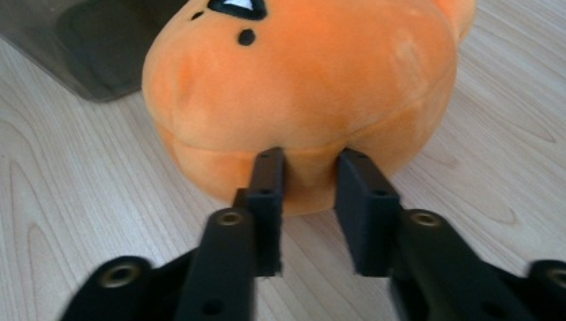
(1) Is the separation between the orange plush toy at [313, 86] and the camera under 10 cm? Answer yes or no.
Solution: yes
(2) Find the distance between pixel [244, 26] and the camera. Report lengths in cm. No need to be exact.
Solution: 9 cm
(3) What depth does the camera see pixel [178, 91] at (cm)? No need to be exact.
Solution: 9 cm
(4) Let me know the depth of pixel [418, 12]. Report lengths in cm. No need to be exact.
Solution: 9 cm
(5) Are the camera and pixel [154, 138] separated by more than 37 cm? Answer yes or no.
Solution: no
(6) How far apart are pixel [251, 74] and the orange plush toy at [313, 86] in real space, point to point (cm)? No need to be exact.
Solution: 2 cm
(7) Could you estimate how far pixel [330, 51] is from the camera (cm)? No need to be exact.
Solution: 9 cm
